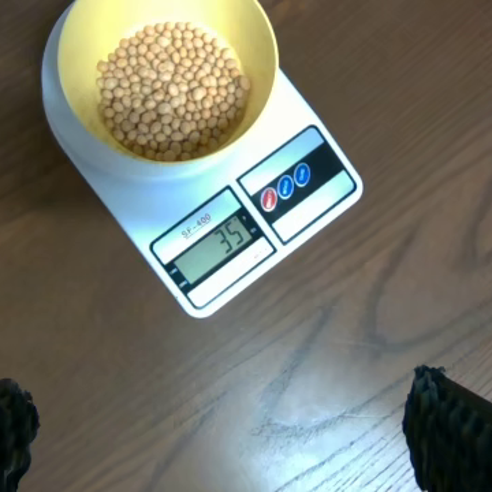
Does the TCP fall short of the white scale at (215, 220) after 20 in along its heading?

No

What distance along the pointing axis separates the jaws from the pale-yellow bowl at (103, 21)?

22.0 cm

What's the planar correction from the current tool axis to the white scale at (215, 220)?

0.4 cm to the left and 4.2 cm down

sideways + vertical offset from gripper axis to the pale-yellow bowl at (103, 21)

6.9 cm to the left and 7.7 cm up

